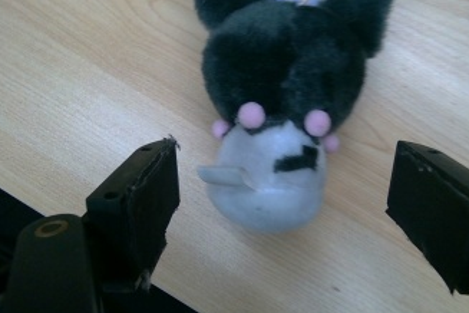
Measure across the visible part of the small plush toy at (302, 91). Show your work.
Real size ≈ 8.7 cm
Endpoints: (302, 5), (302, 224)
Size in the image = 224 − 5 = 219 px
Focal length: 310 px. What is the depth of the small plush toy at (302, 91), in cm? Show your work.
Depth = focal length × real size / size in the image = 310 × 8.7 / 219 = 12.3 cm
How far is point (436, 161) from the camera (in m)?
0.083
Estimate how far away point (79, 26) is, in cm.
17.4
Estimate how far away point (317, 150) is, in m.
0.126
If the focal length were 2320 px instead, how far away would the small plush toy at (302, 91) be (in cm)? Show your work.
Depth = focal length × real size / size in the image = 2320 × 8.7 / 219 = 92.2 cm
